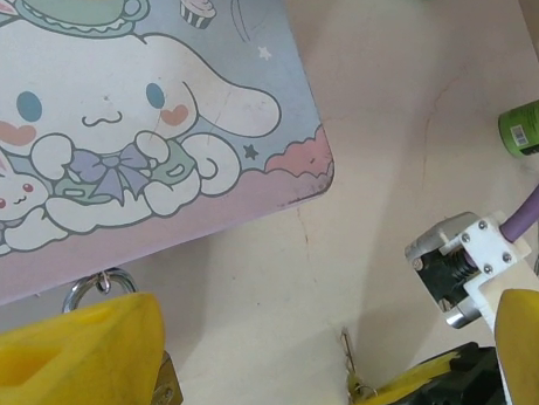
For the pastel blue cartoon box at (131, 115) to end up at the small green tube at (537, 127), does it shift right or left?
right
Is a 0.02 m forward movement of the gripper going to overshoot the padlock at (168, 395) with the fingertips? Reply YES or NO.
NO
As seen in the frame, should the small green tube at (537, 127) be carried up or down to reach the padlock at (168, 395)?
down
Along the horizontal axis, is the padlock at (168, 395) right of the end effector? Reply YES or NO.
NO
